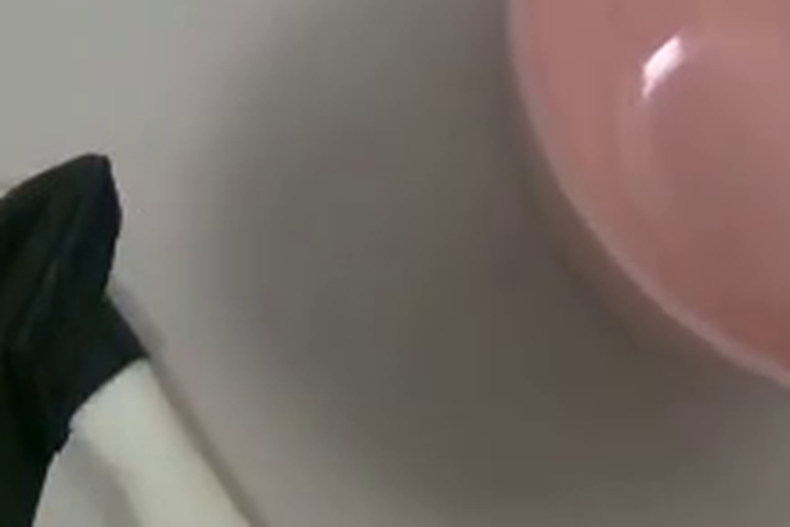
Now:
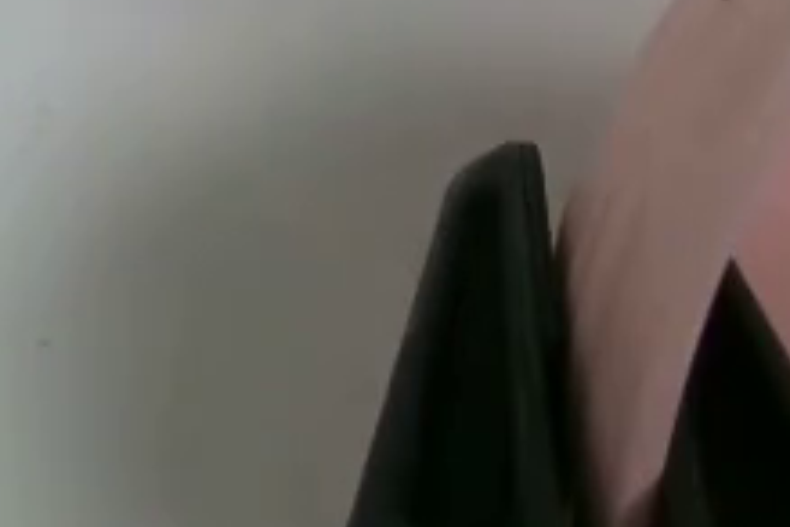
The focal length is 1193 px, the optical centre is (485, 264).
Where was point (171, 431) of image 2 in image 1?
[440, 274]
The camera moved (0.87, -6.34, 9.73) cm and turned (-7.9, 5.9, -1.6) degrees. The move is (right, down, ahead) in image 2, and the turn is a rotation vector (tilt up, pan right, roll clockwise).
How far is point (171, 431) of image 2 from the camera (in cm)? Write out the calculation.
Match in image 1: (440, 274)
Lens distortion: small
With the camera's turn undone = (440, 274) rotated by (7.9, -5.9, 1.6) degrees = (317, 105)
Disparity in y = 105 - 431 = -326 px
Pixels from centre = 105 - 264 = -159 px
Depth = (focal length × move down - pixels from centre × move ahead) / disparity = (1193 × (-6.34) - (-159) × 9.73) / (-326) = (-7563.62 - (-1547.07)) / (-326) = -6016.55 / (-326) = 18.5 cm
